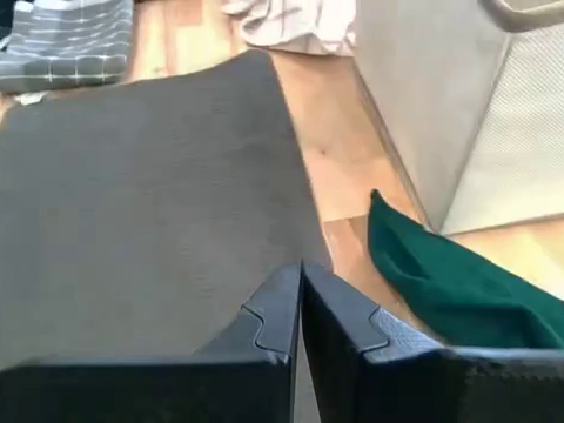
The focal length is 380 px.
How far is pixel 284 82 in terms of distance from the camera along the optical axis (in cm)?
49.0

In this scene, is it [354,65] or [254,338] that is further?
[354,65]

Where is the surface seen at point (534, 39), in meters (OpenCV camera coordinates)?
(0.122, -0.083, 0.188)

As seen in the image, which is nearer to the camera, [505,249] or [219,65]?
[505,249]

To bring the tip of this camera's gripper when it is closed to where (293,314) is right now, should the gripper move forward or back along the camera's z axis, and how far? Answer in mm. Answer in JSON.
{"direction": "back", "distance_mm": 39}

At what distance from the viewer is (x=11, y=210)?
0.387m

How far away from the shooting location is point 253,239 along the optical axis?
0.355 meters

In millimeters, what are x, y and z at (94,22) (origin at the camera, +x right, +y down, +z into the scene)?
(-295, -296, 579)

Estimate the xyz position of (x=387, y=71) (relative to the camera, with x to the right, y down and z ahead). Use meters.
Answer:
(0.103, -0.138, 0.377)

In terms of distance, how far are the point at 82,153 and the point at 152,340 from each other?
0.251 metres

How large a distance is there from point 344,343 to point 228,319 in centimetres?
25.9

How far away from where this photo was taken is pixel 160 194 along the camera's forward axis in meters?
0.391

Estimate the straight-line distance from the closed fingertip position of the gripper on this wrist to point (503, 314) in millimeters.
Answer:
211

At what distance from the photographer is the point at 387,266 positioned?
0.316 m

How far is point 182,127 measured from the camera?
17.71 inches

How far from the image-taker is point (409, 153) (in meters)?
0.373

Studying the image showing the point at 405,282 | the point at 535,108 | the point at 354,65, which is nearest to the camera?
the point at 535,108

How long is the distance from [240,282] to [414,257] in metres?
0.147

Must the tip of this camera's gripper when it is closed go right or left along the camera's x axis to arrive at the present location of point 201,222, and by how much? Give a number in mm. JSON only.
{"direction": "left", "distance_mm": 84}

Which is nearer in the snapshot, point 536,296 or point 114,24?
point 536,296

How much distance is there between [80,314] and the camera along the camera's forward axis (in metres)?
0.317

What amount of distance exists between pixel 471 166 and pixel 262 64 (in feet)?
1.123

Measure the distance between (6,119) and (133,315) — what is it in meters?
0.353

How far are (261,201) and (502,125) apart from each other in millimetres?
217

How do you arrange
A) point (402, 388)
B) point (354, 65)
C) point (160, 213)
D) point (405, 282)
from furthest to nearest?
1. point (354, 65)
2. point (160, 213)
3. point (405, 282)
4. point (402, 388)

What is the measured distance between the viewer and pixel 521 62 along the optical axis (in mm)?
198

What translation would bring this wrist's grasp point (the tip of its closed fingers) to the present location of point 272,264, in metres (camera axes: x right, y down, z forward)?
(-0.015, 0.029, 0.229)
